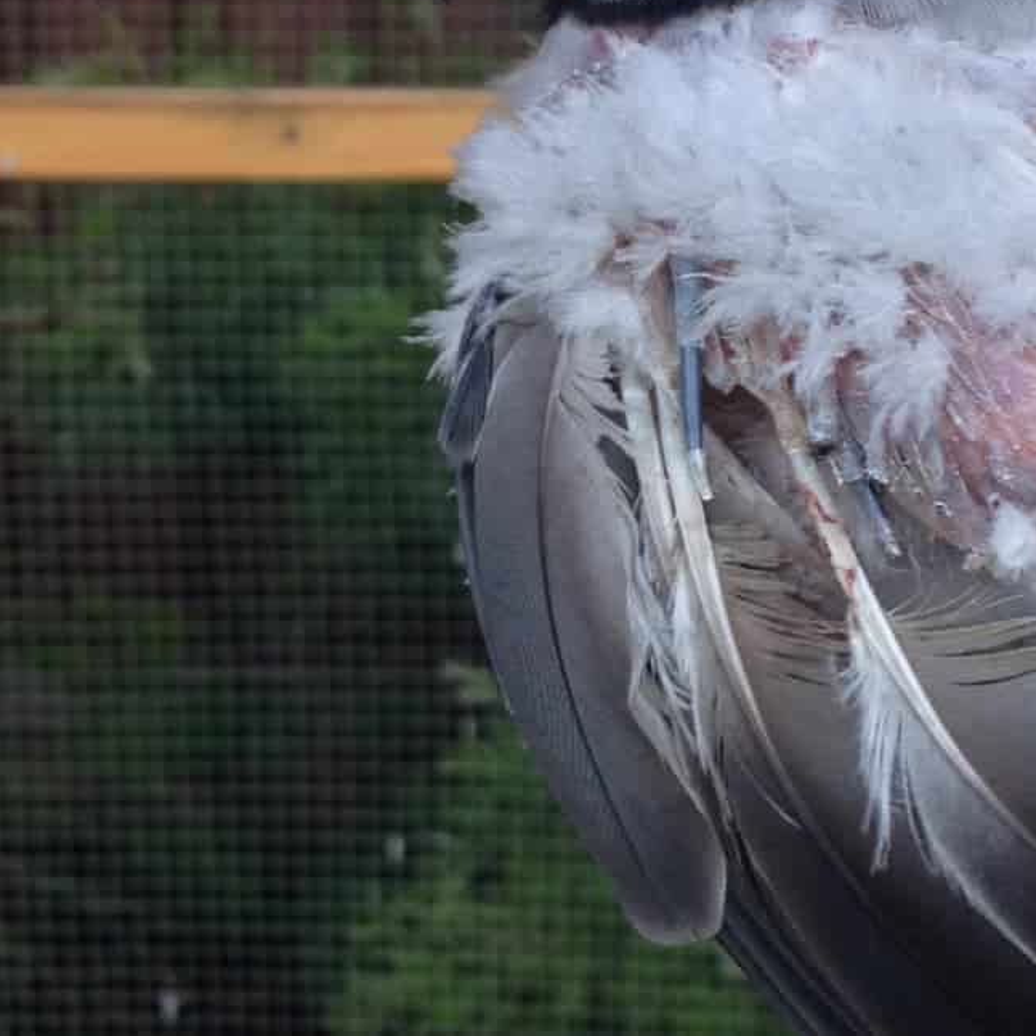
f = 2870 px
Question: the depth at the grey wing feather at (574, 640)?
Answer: I'd say 296 millimeters.

